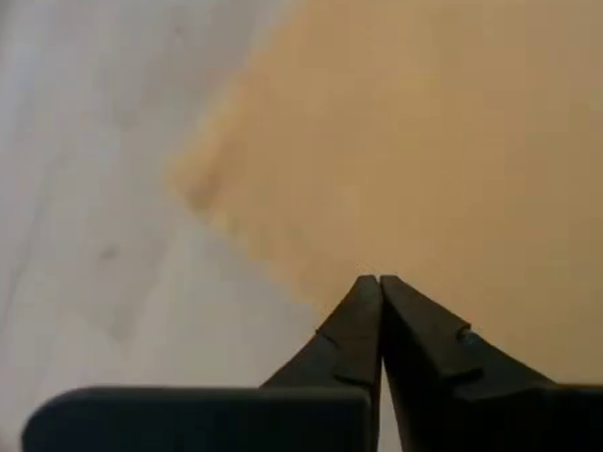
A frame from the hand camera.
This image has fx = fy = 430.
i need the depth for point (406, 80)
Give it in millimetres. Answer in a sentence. Point (406, 80) is at a depth of 167mm.
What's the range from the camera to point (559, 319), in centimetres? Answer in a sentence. Along the camera's viewing axis, point (559, 319) is 13.8cm out.
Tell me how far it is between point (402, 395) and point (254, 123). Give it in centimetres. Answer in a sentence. Point (402, 395) and point (254, 123) sit about 14.4cm from each other.
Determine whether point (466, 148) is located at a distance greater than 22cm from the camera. Nope
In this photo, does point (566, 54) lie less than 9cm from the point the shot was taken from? Nope
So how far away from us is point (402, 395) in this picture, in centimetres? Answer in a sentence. The camera is separated from point (402, 395) by 8.1cm.
